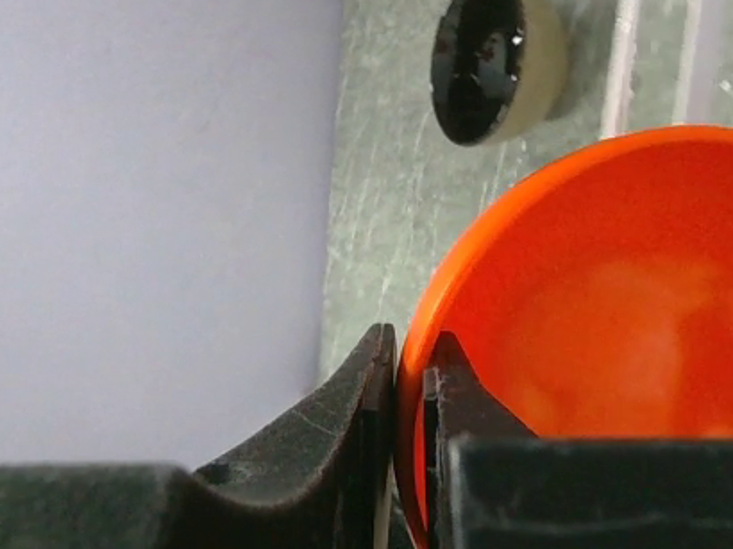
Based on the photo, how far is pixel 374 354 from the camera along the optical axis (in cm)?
12.1

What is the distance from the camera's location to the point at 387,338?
13.2 centimetres

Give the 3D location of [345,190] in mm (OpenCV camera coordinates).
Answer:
(-22, -97, 819)

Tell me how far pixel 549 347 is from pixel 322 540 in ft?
0.442

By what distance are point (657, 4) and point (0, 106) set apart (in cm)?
65.2

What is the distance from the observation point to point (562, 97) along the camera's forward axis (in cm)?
44.7

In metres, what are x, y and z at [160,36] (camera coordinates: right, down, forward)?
(-0.224, -0.260, 0.786)

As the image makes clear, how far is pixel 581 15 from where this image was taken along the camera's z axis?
0.427m

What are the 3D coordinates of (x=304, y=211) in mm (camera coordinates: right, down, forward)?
(-75, -78, 883)

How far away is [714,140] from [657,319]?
0.055 metres

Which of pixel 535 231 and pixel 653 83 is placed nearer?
pixel 535 231

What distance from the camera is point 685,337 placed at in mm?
170

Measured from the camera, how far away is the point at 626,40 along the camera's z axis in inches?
15.38

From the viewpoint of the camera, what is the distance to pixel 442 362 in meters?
0.117

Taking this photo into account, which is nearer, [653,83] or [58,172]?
[653,83]

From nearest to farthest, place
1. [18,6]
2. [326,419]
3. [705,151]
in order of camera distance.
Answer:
[326,419] → [705,151] → [18,6]

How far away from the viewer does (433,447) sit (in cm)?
8.1

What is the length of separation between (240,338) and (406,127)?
14.47 inches

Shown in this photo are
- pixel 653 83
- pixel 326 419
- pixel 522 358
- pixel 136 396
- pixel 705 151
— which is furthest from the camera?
pixel 136 396

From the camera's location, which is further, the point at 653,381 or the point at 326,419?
the point at 653,381

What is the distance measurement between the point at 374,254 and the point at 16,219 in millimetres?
377

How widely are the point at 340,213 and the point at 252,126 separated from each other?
0.478 feet

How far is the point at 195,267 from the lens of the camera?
2.798 feet
